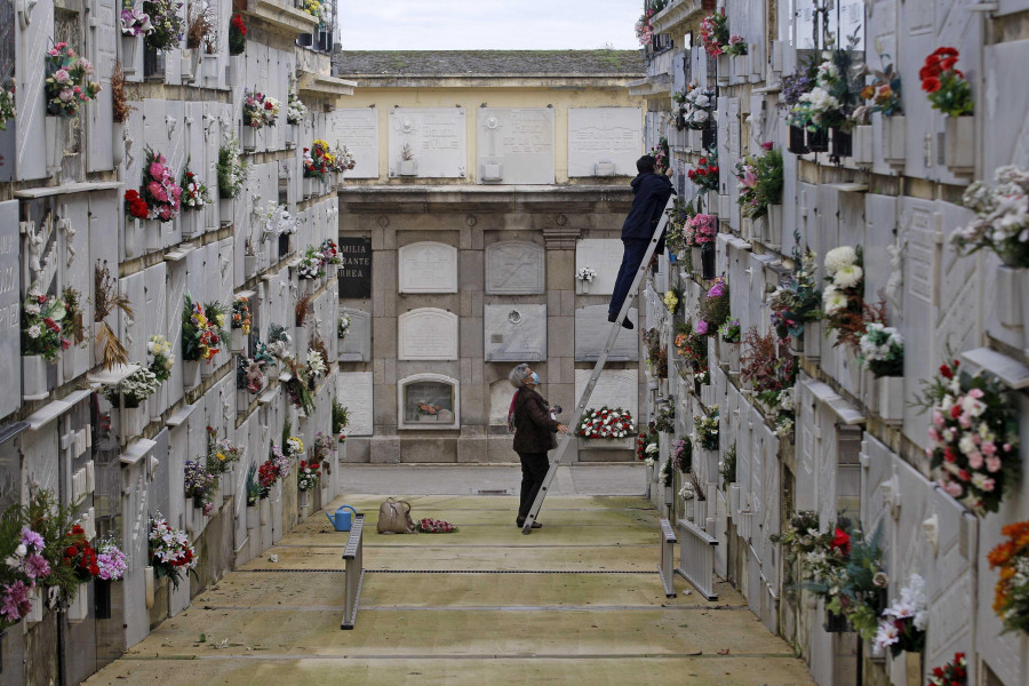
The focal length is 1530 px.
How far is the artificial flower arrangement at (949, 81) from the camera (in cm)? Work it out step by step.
Edges: (936, 48), (958, 116)
Actual span ≈ 30.5 cm
Apparent span = √((958 - 936)² + (116 - 48)²) = 71 px
Depth = focal length × actual span / apparent span = 1530 × 30.5 / 71 = 657.3 cm
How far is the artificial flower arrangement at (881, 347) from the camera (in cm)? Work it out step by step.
Edges: (878, 322), (878, 378)
Actual span ≈ 29.3 cm
Apparent span = 378 - 322 = 56 px
Depth = focal length × actual span / apparent span = 1530 × 29.3 / 56 = 800.5 cm
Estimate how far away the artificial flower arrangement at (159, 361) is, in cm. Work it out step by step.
Edges: (160, 335), (160, 381)
Actual span ≈ 36.4 cm
Apparent span = 381 - 335 = 46 px
Depth = focal length × actual span / apparent span = 1530 × 36.4 / 46 = 1210.7 cm
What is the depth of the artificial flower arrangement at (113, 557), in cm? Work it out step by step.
Edges: (110, 538), (110, 581)
Actual span ≈ 28.1 cm
Apparent span = 581 - 538 = 43 px
Depth = focal length × actual span / apparent span = 1530 × 28.1 / 43 = 999.8 cm
